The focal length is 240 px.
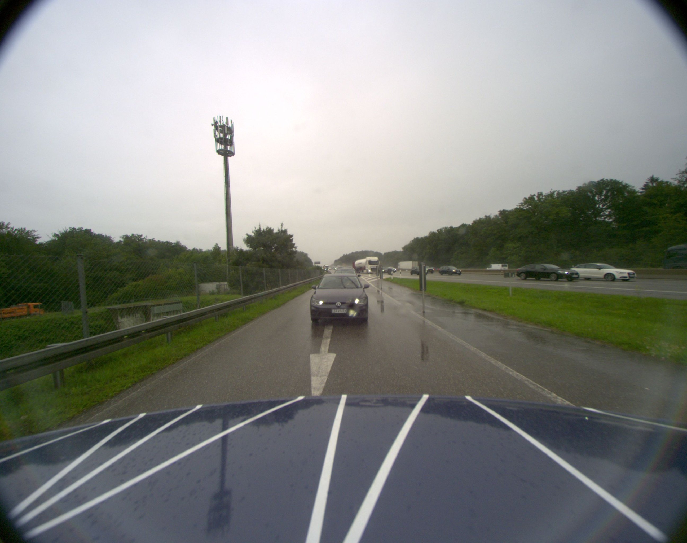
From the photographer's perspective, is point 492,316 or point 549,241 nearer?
point 492,316

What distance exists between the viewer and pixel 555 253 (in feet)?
244

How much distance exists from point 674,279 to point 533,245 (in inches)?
2669

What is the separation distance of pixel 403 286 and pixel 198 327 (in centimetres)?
1638

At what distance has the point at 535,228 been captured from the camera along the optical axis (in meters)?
75.5

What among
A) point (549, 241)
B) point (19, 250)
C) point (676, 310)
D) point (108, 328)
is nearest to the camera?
point (676, 310)

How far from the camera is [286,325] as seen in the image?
7.65m

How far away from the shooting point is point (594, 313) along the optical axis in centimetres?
782

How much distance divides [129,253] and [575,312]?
105 meters

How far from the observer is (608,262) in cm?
6281

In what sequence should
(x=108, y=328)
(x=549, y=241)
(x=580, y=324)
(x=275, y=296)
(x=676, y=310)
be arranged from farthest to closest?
(x=549, y=241), (x=108, y=328), (x=275, y=296), (x=676, y=310), (x=580, y=324)

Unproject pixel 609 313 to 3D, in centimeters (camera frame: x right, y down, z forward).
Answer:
(840, 124, 766)

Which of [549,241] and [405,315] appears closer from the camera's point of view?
[405,315]

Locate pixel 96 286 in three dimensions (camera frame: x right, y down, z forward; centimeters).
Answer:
(-6635, 326, 6438)

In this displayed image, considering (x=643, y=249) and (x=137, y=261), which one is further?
(x=137, y=261)

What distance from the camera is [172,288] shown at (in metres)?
48.8

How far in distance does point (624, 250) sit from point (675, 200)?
15917mm

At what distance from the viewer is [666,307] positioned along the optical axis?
727cm

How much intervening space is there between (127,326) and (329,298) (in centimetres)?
4267

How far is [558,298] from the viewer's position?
10144 mm

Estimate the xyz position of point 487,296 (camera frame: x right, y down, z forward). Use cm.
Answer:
(752, 117, 1268)

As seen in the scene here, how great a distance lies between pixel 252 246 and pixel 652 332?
26261 mm

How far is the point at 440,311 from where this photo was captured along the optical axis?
9.23m
